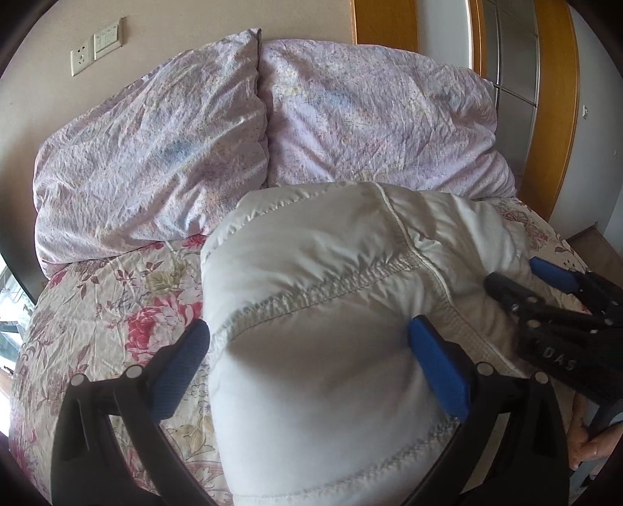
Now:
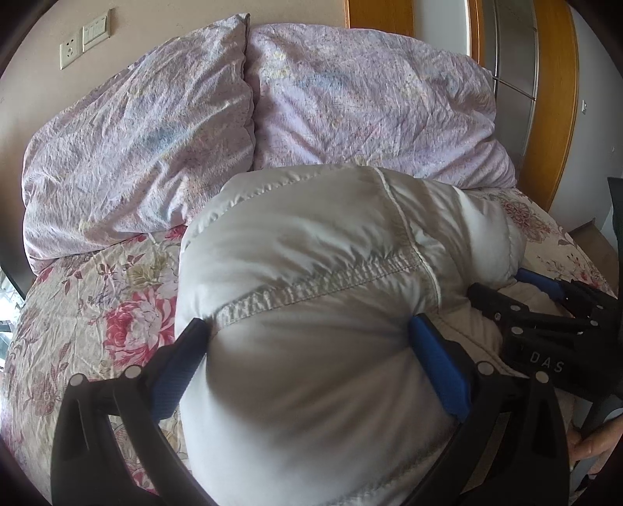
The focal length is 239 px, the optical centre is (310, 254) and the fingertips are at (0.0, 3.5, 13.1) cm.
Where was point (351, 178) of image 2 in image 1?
[355, 194]
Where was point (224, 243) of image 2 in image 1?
[244, 254]
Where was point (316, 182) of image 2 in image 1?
[323, 199]
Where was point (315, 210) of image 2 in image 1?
[323, 223]
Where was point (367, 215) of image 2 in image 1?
[370, 226]
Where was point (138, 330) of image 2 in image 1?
[161, 333]
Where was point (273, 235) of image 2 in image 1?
[288, 246]
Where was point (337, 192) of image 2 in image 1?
[342, 207]
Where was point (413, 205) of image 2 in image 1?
[412, 215]
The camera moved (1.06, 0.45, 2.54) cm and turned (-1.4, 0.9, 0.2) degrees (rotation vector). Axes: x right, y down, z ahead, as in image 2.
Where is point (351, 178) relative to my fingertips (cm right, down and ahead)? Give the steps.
Same point in image 1: (355, 194)
Lens distortion: too large to triangulate
Depth by eye ≈ 13.9 cm
Right of the camera ≈ 2.5 cm
Down from the camera ≈ -4.6 cm
From the fingertips = (right, down, depth) - fingertips = (2.5, -4.6, 13.9) - (0.0, 3.5, 13.1) = (2.5, -8.1, 0.8) cm
Between the fingers? no
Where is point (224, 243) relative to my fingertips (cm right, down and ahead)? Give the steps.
Same point in image 1: (244, 254)
Lens distortion: too large to triangulate
Depth by eye ≈ 12.2 cm
Right of the camera ≈ -4.6 cm
Down from the camera ≈ -0.6 cm
From the fingertips = (right, down, depth) - fingertips = (-4.6, -0.6, 12.2) - (0.0, 3.5, 13.1) = (-4.6, -4.1, -0.9) cm
Between the fingers? no
